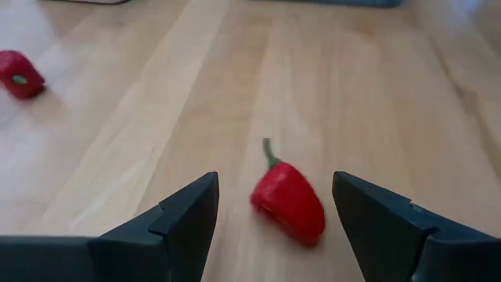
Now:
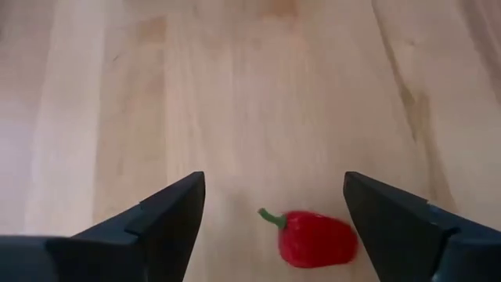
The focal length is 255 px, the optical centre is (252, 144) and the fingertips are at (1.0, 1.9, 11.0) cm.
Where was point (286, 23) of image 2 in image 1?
[363, 38]
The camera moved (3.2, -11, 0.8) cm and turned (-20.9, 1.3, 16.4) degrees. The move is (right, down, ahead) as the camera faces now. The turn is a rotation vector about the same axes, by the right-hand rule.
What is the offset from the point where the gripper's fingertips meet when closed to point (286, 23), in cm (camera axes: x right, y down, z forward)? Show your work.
Same point in image 1: (363, 38)
Lens distortion: small
Without the rotation = (363, 38) rotated by (20.9, -1.3, -16.4) degrees = (328, -134)
Disparity in y = -134 - 23 = -157 px
Pixels from centre = -134 - 144 = -278 px
Depth = (focal length * move down - pixels from centre * move ahead) / disparity = (255 * (-11) - (-278) * 0.8) / (-157) = (-2805 - (-222.4)) / (-157) = -2582.6 / (-157) = 16.4 cm
Right of the camera = (x - centre x) * depth / focal length = (286 - 252) * 16.4 / 255 = 2.2 cm
Down from the camera = (y - centre y) * depth / focal length = (23 - 144) * 16.4 / 255 = -7.8 cm
Offset = (right, down, depth) - fingertips = (2.2, -7.8, 16.4) - (1.0, 1.9, 11.0) = (1.2, -9.7, 5.4) cm
If I closed now, would that point be between the fingertips? no
